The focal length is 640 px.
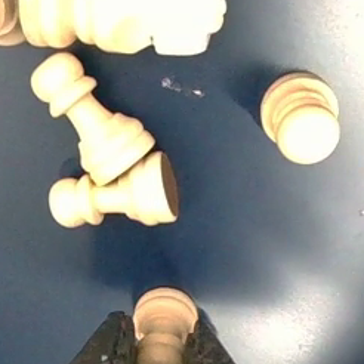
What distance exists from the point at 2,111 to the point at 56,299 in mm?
48

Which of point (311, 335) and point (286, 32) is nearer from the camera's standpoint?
point (286, 32)

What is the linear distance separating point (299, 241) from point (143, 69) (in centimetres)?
5.4

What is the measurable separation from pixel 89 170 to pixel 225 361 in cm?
5.2

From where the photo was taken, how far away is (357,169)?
0.477 feet

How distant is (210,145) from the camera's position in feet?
0.48

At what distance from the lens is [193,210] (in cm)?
15.1

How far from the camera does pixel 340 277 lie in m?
0.15

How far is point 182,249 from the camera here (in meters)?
0.15

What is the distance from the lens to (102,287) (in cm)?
15.9

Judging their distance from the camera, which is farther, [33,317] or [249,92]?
[33,317]

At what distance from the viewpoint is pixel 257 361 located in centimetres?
16.2

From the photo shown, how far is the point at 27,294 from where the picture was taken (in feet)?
0.53

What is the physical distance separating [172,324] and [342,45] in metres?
0.07

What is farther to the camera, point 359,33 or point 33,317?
point 33,317

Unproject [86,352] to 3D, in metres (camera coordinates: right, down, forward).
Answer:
(-0.017, 0.031, 0.114)

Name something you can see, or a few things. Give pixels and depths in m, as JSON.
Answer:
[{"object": "pale pawn", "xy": [165, 324], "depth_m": 0.144}]

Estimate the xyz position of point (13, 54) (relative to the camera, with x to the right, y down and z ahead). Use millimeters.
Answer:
(-37, -28, 143)
